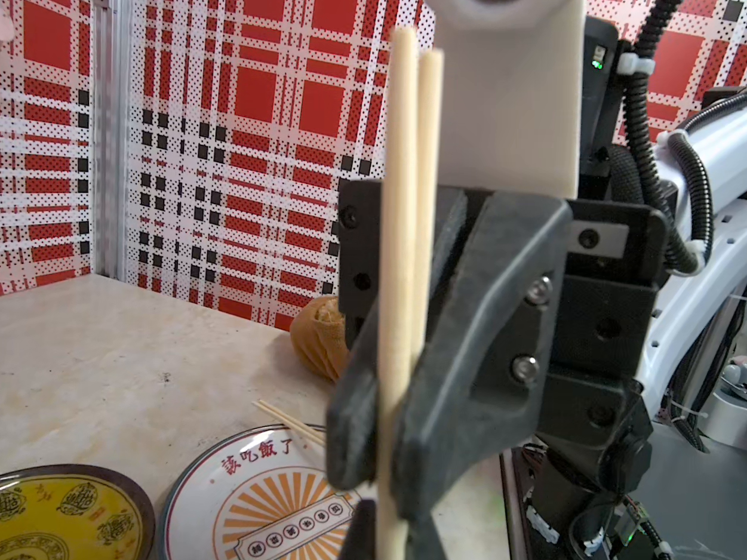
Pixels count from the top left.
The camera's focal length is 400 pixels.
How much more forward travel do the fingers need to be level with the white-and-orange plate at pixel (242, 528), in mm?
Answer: ~135 millimeters
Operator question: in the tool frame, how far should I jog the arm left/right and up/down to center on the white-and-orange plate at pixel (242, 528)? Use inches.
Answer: left: 4.4 inches, down: 7.9 inches
